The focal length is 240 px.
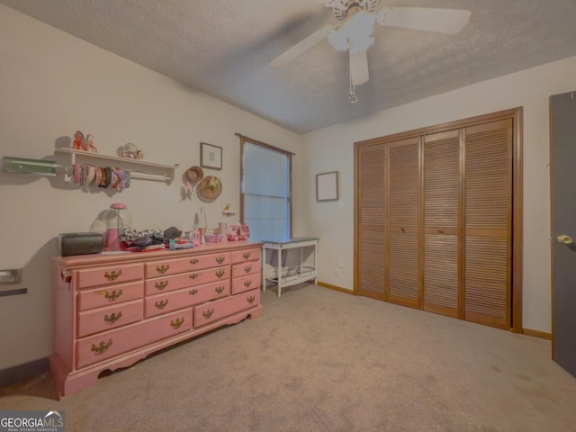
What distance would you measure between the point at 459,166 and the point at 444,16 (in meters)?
1.82

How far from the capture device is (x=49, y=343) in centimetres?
176

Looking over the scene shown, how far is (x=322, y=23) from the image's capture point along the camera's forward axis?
1.70 metres

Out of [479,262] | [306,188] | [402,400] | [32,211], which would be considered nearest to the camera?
[402,400]

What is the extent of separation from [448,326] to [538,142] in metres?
1.95

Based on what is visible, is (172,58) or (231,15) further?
(172,58)

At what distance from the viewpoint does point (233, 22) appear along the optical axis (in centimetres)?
170

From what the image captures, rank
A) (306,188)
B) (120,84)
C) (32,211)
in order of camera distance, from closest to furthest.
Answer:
(32,211) < (120,84) < (306,188)

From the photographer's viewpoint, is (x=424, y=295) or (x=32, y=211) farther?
(x=424, y=295)

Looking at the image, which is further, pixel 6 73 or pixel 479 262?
pixel 479 262

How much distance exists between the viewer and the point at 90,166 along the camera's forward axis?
188 cm

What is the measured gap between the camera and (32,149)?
1.70 meters

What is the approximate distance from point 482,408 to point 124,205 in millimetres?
2851

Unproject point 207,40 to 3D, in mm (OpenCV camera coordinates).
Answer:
(-641, -1400, 1872)

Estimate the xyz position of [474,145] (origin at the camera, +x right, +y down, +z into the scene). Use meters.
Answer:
(1.99, -0.75, 2.50)

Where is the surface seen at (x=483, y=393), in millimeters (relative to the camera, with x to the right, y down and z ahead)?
(1223, 1111, 1471)

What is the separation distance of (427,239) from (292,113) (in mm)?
2370

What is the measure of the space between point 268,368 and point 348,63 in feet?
8.60

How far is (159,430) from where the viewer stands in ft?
3.98

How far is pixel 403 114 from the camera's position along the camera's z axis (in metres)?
2.98

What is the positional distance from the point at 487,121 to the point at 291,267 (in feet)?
9.93

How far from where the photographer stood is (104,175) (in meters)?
1.90

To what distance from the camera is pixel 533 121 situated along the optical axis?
7.25ft
